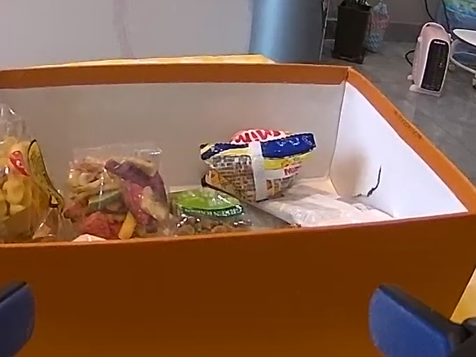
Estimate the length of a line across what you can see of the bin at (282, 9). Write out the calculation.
Actual size ≈ 23.3 cm
Edge pixels: (253, 6), (326, 15)
Size in the image = √((326 − 253)² + (15 − 6)²) = 74 px
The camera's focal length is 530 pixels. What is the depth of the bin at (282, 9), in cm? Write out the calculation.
Depth = focal length × actual size ÷ size in the image = 530 × 23.3 ÷ 74 = 166.9 cm
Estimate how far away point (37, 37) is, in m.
1.60
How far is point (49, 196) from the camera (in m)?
0.33
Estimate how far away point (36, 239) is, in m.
0.31
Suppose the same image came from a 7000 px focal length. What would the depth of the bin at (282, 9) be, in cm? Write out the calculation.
Depth = focal length × actual size ÷ size in the image = 7000 × 23.3 ÷ 74 = 2204.1 cm
